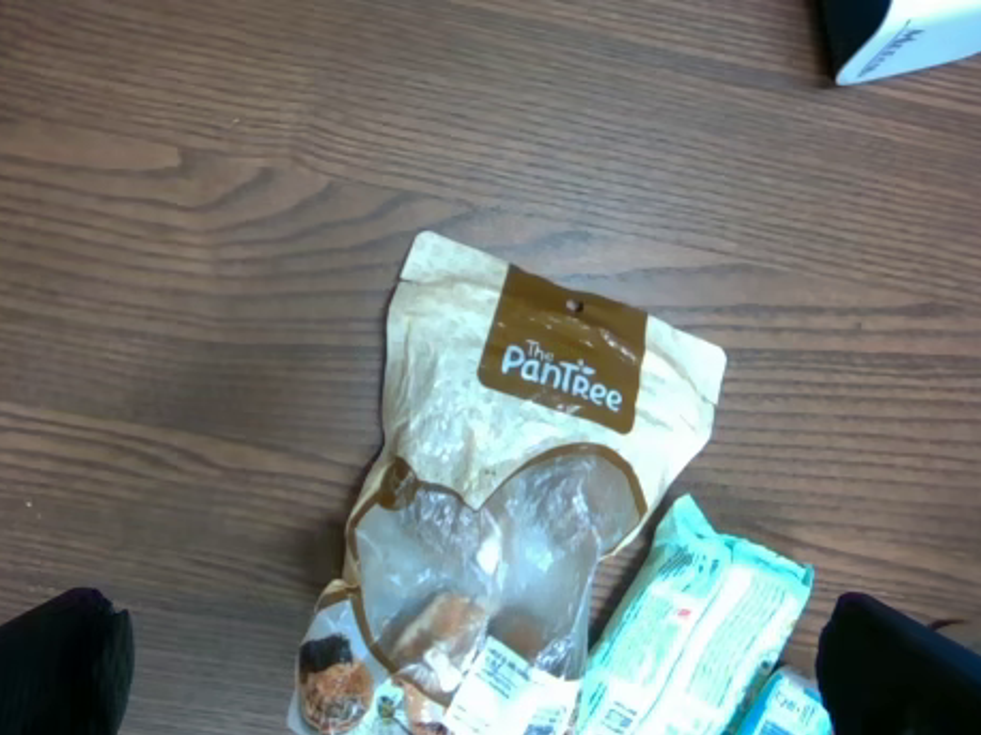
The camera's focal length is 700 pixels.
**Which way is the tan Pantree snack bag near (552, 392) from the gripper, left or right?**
right

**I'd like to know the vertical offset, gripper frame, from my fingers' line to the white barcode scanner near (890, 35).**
up: 7.8 centimetres

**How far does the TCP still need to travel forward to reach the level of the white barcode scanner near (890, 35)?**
25.2 centimetres

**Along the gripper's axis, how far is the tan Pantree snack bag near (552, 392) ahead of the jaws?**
18.5 centimetres

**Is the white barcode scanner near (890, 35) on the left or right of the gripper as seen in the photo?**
right

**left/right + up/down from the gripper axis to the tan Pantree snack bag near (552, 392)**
right: 4.1 centimetres, down: 5.5 centimetres

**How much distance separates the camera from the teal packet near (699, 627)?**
30.2 centimetres

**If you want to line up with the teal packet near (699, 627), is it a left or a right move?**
right

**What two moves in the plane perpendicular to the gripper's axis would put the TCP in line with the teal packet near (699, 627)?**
right: 10.8 centimetres, down: 15.5 centimetres

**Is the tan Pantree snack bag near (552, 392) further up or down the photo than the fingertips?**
up

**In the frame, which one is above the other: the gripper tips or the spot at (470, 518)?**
the spot at (470, 518)

